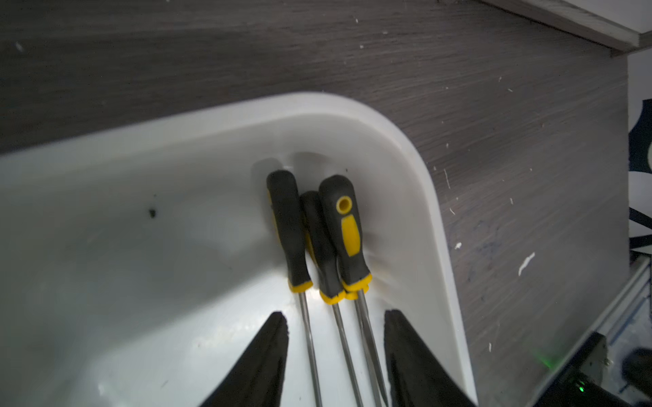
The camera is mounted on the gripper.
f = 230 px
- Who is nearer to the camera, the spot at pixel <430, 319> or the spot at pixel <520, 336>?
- The spot at pixel <430, 319>
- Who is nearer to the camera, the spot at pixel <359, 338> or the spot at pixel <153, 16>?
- The spot at pixel <153, 16>
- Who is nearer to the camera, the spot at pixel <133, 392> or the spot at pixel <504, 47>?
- The spot at pixel <133, 392>
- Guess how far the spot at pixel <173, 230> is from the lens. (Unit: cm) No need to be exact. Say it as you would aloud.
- Ten centimetres
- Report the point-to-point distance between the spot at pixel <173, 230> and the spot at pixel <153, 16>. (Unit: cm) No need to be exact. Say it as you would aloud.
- Nine centimetres
